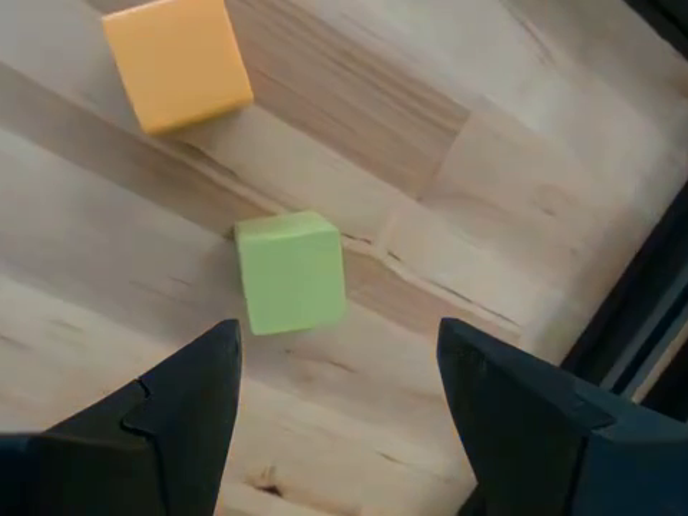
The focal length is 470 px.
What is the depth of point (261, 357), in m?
0.178
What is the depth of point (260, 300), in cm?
13.9
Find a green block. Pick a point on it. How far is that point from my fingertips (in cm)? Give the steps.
Where the fingertips would meet: pixel (347, 339), depth ≈ 10.9 cm
Green block: pixel (290, 255), depth ≈ 13.8 cm
Forward = object depth − fingertip depth = 13.8 − 10.9 = 2.9 cm
Right of the fingertips ≈ -1.4 cm
Down from the fingertips ≈ -2.0 cm
Distance = √(forward² + right² + down²) = √(2.9² + (-1.4)² + (-2.0)²) = 3.8 cm
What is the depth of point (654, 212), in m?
0.195
